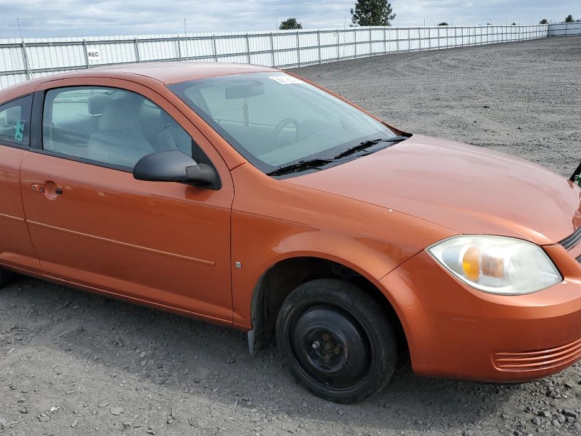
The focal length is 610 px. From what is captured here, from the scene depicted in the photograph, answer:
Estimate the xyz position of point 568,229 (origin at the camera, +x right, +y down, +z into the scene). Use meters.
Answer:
(1.32, 0.05, 2.92)

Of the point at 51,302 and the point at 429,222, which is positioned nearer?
the point at 429,222

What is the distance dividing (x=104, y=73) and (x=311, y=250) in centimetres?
189

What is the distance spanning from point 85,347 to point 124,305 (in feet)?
2.01

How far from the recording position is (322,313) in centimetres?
293

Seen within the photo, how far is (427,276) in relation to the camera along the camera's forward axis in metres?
2.62

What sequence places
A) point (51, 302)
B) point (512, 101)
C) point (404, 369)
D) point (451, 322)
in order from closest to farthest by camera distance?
point (451, 322)
point (404, 369)
point (51, 302)
point (512, 101)

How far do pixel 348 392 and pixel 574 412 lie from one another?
1074 mm

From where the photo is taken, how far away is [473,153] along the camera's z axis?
370 cm

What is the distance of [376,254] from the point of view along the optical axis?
2.71 m

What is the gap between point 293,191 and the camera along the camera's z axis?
2957 millimetres

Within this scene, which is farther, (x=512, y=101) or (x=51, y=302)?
(x=512, y=101)

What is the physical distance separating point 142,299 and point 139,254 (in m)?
0.30

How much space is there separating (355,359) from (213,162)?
4.02 ft

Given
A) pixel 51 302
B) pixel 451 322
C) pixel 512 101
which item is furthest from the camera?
pixel 512 101

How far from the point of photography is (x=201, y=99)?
345cm

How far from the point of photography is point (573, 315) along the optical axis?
261cm

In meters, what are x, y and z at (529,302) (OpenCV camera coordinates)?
(0.99, 0.35, 2.55)

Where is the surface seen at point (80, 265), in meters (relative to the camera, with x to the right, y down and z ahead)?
(-1.30, 0.29, 3.75)

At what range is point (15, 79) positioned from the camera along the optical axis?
70.5ft

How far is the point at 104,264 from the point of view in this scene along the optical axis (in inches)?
143

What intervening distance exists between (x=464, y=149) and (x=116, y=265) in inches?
87.7

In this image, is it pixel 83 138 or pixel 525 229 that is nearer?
pixel 525 229
